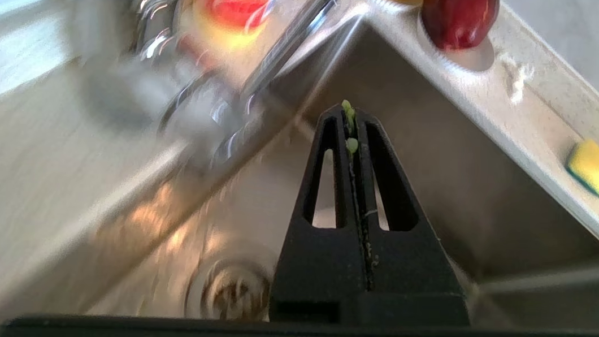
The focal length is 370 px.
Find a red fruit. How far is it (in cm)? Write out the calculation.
Position in the image: (460, 7)
Edge pixels: (421, 10), (498, 3)
Span in pixels = √((498 − 421)² + (10 − 3)²) = 77 px
True span ≈ 8.0 cm
Depth = focal length × true span / span in pixels = 370 × 8.0 / 77 = 38.4 cm
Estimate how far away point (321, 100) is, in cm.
55.2
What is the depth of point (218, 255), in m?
0.45
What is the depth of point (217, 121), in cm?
19.3
